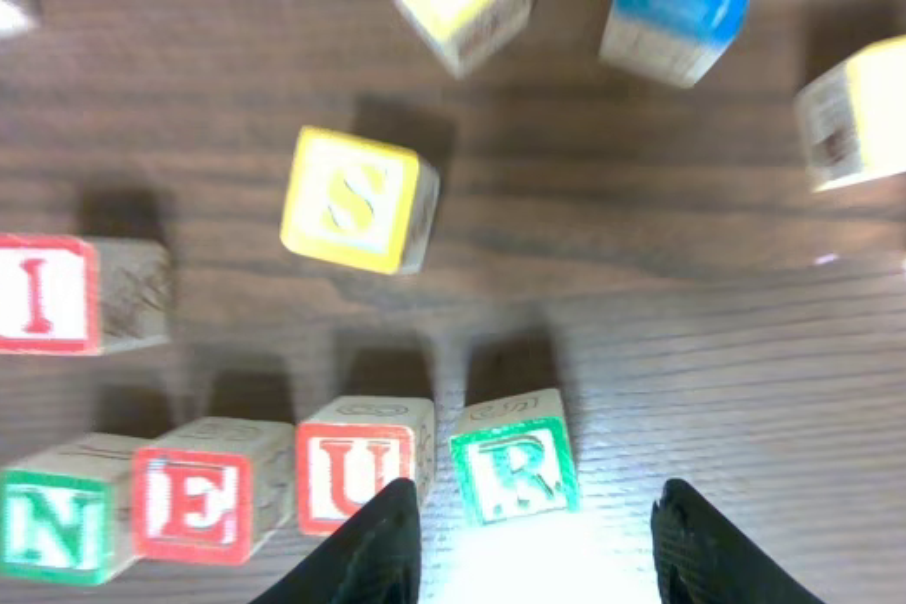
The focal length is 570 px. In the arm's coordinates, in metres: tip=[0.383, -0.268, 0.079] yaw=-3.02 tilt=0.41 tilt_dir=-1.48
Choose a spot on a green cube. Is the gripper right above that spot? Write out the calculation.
Green cube: pixel (511, 441)
Going straight down, the gripper lands at: (524, 435)
Offset right in the picture ≈ -0.004 m
Offset up in the picture ≈ -0.002 m
Picture right, in the arm's axes = (cos(yaw), sin(yaw)) = (cos(-3.02), sin(-3.02)) = (-0.993, -0.121)
Picture up, in the arm's axes = (-sin(yaw), cos(yaw)) = (0.121, -0.993)
Move = offset right * picture right + offset up * picture up = -0.004 * (-0.993, -0.121) + (-0.002) * (0.121, -0.993) = (0.004, 0.002) m
New position = tip + move = (0.383, -0.268) + (0.004, 0.002) = (0.387, -0.266) m
Distance to move = sqrt(0.004^2 + 0.002^2) = 0.004 m
Lined up (within 0.02 m)? 0.004 < 0.02, so yes
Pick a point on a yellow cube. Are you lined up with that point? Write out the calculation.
Yellow cube: pixel (363, 184)
Going straight down, the gripper lands at: (524, 435)
Offset right in the picture ≈ -0.041 m
Offset up in the picture ≈ 0.062 m
Picture right, in the arm's axes = (cos(yaw), sin(yaw)) = (cos(-3.02), sin(-3.02)) = (-0.993, -0.121)
Picture up, in the arm's axes = (-sin(yaw), cos(yaw)) = (0.121, -0.993)
Move = offset right * picture right + offset up * picture up = -0.041 * (-0.993, -0.121) + 0.062 * (0.121, -0.993) = (0.048, -0.057) m
New position = tip + move = (0.383, -0.268) + (0.048, -0.057) = (0.431, -0.325) m
Distance to move = sqrt(0.048^2 + (-0.057)^2) = 0.075 m
Lined up (within 0.02 m)? 0.075 >= 0.02, so no
